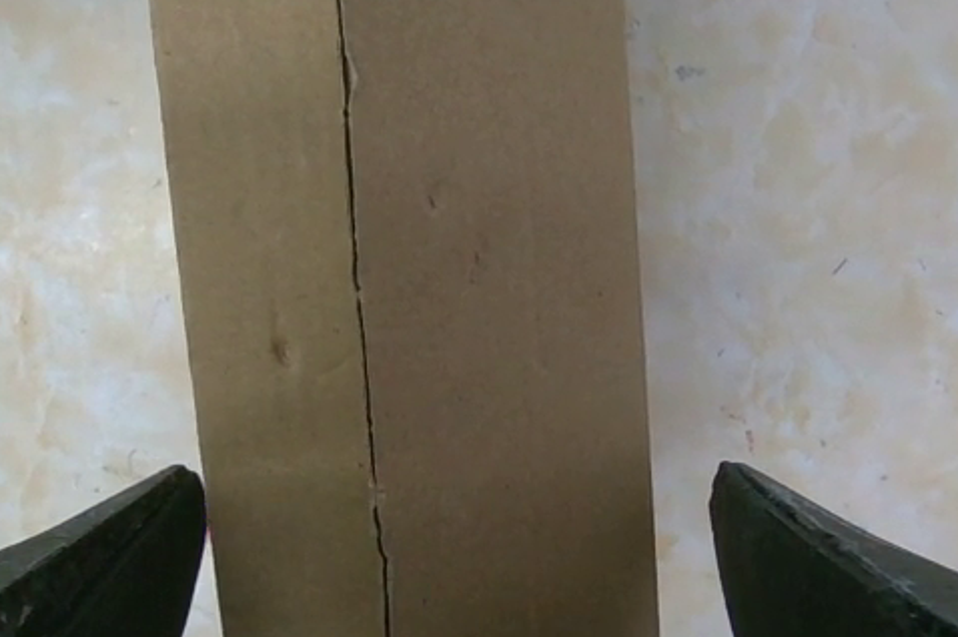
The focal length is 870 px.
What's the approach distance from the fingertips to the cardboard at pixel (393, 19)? The cardboard at pixel (393, 19) is 0.032 m ahead.
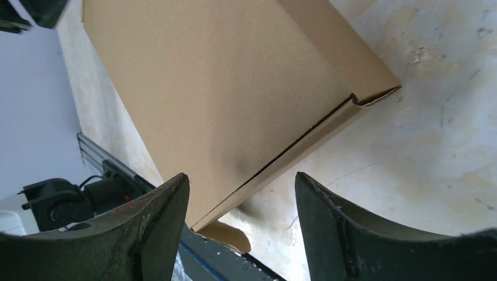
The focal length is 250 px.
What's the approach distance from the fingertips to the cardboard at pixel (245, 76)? The cardboard at pixel (245, 76) is 0.031 m ahead.
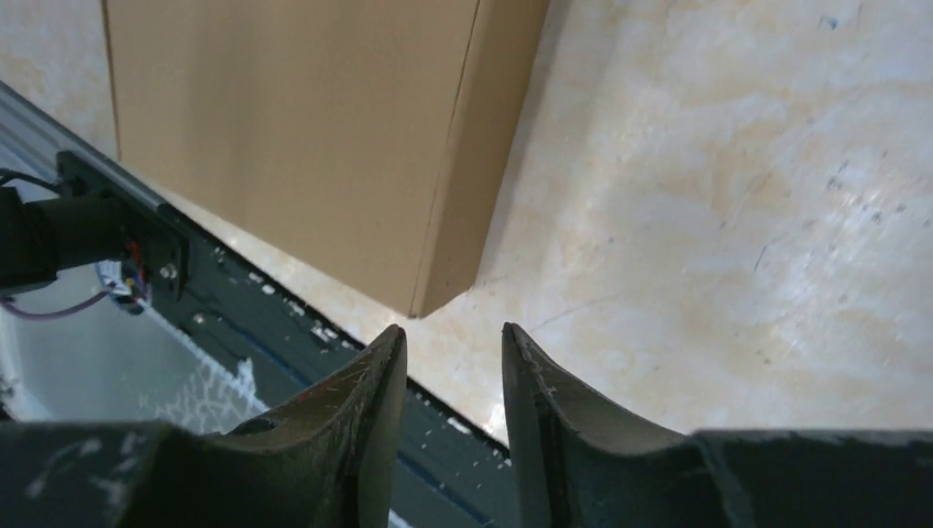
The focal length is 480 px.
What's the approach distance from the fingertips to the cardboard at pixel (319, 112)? The cardboard at pixel (319, 112) is 0.124 m ahead.
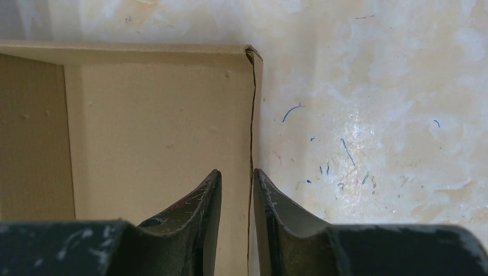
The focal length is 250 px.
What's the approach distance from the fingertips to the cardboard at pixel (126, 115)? The cardboard at pixel (126, 115) is 0.078 m ahead.
